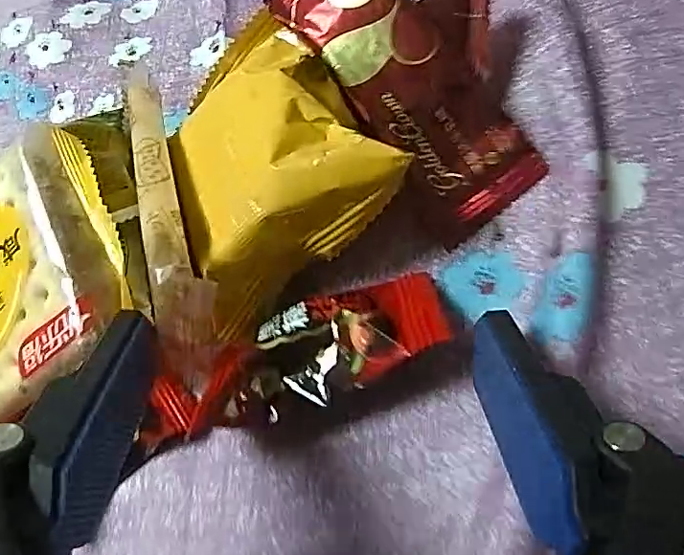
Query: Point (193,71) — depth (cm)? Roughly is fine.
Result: approximately 21 centimeters
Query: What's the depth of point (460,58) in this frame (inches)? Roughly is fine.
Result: approximately 6 inches
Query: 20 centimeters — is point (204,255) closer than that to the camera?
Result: yep
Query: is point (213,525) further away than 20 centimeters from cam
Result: nope
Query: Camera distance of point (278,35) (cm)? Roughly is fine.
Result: approximately 15 centimeters
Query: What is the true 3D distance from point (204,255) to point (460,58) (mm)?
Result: approximately 80 millimeters
